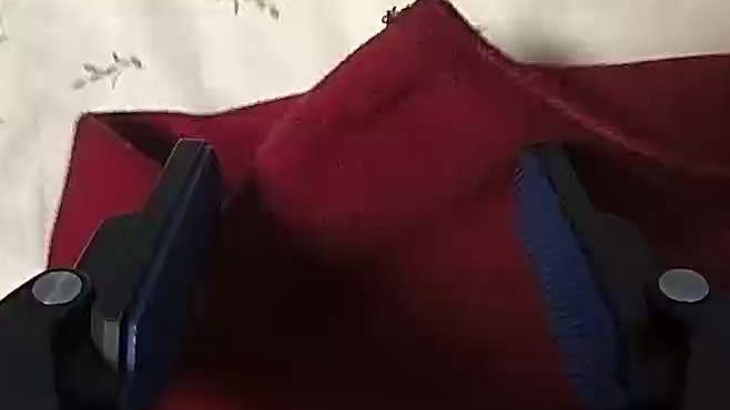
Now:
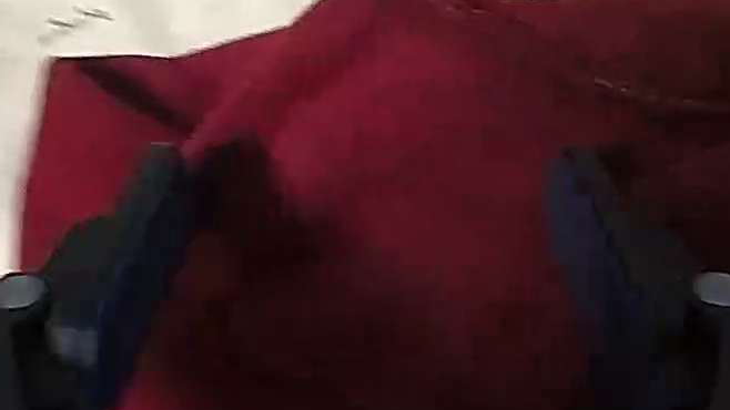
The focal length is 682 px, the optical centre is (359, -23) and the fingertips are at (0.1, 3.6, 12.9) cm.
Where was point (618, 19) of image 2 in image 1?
[658, 85]
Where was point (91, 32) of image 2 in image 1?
[126, 81]
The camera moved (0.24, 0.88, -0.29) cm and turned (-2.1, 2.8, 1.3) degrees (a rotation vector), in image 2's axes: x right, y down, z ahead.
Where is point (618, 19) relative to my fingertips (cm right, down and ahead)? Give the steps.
In image 1: (658, 85)
Lens distortion: too large to triangulate
Estimated depth: about 14.4 cm
Right of the camera: about 5.8 cm
Down from the camera: about 0.9 cm
From the fingertips = (right, down, depth) - fingertips = (5.8, 0.9, 14.4) - (0.1, 3.6, 12.9) = (5.7, -2.7, 1.5) cm
Is that point where the fingertips would close? no
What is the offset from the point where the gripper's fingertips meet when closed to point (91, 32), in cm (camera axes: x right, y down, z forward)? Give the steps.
In image 1: (126, 81)
Lens distortion: significant, but it mostly cancels in the depth
Corrected for the turn = (126, 81) rotated by (2.1, -2.8, -1.3) degrees = (92, 63)
Parallax in y = 63 - 32 = 31 px
Pixels from centre = 63 - (-23) = 86 px
Depth = (focal length * move down - pixels from centre * move ahead) / parallax = (682 * 0.88 - 86 * (-0.29)) / 31 = (600.16 - (-24.94)) / 31 = 625.1 / 31 = 20.2 cm
Right of the camera: about -8.4 cm
Down from the camera: about 1.7 cm
From the fingertips = (right, down, depth) - fingertips = (-8.4, 1.7, 20.2) - (0.1, 3.6, 12.9) = (-8.5, -1.9, 7.3) cm
Is that point where the fingertips would close? no
